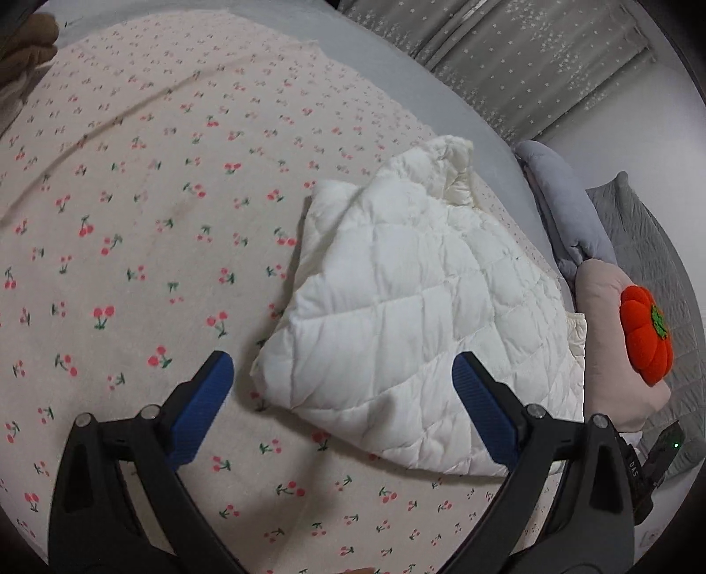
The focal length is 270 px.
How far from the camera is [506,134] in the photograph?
1.778 metres

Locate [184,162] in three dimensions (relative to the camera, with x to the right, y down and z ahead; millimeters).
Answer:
(-105, -80, 149)

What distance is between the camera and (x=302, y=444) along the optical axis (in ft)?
0.414

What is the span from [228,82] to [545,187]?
1173mm

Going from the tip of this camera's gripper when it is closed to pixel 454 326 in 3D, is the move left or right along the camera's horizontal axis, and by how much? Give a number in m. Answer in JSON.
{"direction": "right", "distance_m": 0.077}

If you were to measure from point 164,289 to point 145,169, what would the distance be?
0.086 metres

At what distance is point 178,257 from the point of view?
5.03 inches

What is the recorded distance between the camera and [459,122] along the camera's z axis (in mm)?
602

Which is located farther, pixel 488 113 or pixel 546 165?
pixel 488 113

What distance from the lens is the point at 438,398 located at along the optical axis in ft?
0.453

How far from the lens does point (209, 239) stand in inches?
5.55

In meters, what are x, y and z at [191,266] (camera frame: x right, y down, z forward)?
(-0.080, -0.007, 0.130)

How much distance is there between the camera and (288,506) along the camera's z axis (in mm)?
104

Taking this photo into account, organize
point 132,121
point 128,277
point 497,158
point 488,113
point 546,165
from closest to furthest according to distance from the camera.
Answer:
1. point 128,277
2. point 132,121
3. point 497,158
4. point 546,165
5. point 488,113

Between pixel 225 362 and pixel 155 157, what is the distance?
0.481ft

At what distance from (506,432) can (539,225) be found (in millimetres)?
863

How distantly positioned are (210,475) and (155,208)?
14.8 centimetres

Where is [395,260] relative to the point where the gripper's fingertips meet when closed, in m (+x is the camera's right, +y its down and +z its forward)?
(0.033, -0.046, 0.025)

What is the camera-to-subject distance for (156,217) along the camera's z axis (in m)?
0.128

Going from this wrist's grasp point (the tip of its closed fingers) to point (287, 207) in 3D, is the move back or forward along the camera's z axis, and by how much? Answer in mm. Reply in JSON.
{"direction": "forward", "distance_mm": 49}

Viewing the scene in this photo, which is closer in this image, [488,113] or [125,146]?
[125,146]

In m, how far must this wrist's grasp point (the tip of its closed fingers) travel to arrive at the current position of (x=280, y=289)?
0.051

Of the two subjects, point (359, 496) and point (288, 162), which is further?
point (288, 162)

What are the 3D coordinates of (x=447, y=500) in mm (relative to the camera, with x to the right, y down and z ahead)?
(91, 186, 158)

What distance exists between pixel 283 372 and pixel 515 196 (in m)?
0.741

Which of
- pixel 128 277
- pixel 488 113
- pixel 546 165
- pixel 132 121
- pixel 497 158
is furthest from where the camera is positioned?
pixel 488 113

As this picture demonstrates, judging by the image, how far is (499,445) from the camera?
0.062 metres
